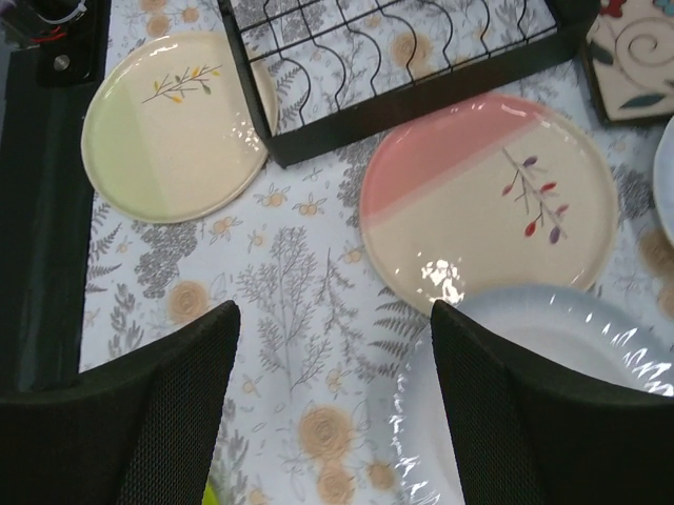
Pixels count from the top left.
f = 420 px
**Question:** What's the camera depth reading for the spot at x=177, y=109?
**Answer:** Approximately 42.4 centimetres.

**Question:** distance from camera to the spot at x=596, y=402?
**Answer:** Approximately 6.0 centimetres.

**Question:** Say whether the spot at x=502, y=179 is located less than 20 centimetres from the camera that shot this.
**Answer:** No.

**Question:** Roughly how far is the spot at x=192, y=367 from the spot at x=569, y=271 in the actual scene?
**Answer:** Approximately 32.1 centimetres.

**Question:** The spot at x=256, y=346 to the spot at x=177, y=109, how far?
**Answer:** Approximately 25.6 centimetres.

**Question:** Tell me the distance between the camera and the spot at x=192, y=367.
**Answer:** Approximately 10.3 centimetres.

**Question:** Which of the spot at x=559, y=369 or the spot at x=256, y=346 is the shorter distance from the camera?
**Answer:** The spot at x=559, y=369.

